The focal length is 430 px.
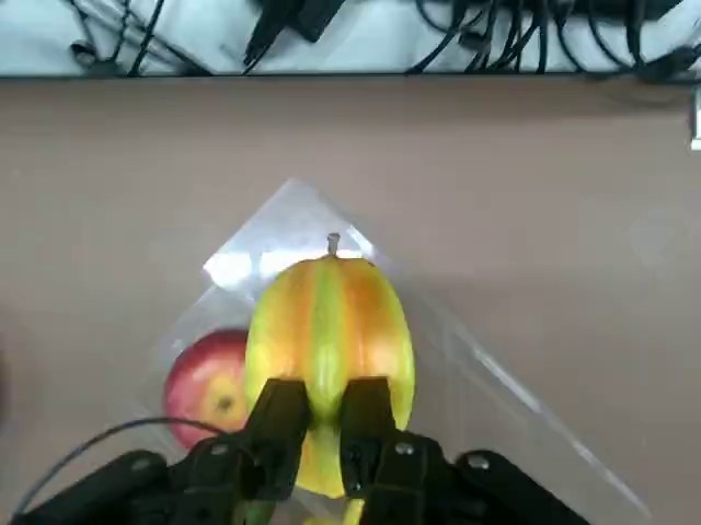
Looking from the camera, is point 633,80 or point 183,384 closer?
point 183,384

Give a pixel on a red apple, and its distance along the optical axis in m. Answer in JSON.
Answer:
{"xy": [208, 385], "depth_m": 0.227}

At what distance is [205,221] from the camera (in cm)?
38.4

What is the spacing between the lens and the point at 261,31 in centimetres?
37.3

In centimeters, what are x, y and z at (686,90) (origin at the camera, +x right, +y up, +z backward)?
(31.9, 17.0, -40.4)

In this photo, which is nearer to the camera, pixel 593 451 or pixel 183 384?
pixel 183 384

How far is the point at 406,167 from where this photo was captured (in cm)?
39.2

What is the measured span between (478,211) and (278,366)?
11.72 inches

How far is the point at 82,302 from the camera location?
37.8cm

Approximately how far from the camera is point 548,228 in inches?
15.60

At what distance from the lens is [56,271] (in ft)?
1.24

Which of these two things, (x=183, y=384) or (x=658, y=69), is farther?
(x=658, y=69)

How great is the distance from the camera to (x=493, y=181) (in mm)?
395

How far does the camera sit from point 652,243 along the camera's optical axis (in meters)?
0.40

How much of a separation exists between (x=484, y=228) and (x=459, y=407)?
0.17 m

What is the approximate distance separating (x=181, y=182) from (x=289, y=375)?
0.30 meters

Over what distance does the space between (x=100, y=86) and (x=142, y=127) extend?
0.05m

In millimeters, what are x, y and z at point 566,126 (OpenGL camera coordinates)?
(202, 134, -399)
